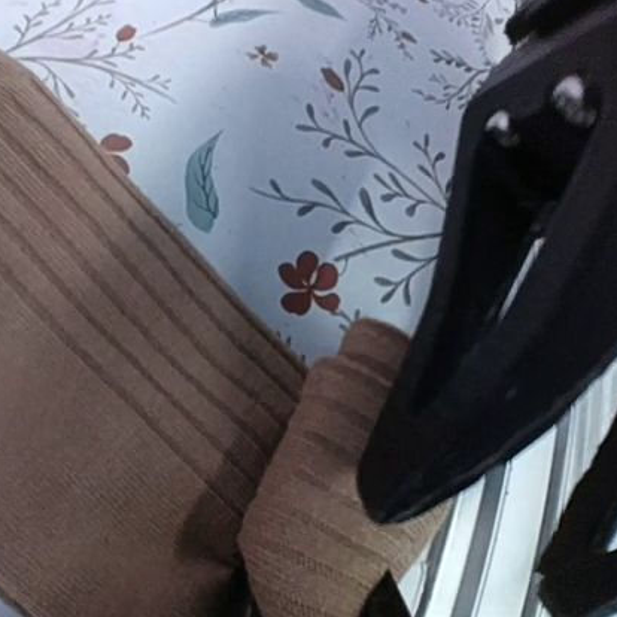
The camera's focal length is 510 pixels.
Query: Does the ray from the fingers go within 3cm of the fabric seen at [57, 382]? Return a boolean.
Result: False
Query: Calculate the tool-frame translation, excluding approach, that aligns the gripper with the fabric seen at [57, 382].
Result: Left 1.9in and up 1.5in.
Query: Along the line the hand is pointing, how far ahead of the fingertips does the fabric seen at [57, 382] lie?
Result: Around 0.5in.
